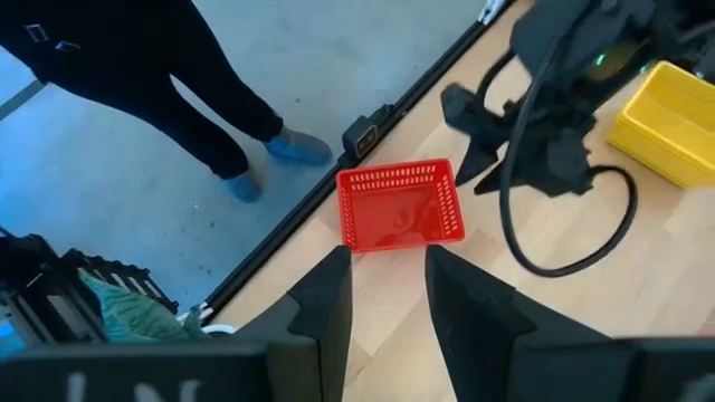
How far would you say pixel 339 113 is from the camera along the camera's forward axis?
1588mm

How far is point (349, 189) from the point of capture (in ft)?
1.710

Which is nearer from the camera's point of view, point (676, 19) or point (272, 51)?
point (676, 19)

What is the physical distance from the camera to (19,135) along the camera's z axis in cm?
168.9

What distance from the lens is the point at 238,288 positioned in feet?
1.662

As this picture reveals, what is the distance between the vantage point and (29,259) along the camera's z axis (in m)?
0.491

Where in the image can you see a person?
(169,89)

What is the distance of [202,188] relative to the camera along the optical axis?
1513 mm

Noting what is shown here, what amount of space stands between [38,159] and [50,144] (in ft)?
0.272

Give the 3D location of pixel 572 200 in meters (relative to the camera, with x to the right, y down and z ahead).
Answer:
(0.312, 0.000, 0.515)

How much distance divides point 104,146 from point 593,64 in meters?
1.917

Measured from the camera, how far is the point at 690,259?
47.6 centimetres

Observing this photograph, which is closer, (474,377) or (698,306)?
(474,377)

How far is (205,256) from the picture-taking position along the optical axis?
1417 mm

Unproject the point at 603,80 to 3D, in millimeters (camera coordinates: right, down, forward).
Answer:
(195, -94, 280)

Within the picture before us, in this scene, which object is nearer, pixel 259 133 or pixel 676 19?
pixel 676 19

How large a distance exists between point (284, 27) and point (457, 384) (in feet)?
6.439

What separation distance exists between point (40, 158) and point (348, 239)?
1.872m
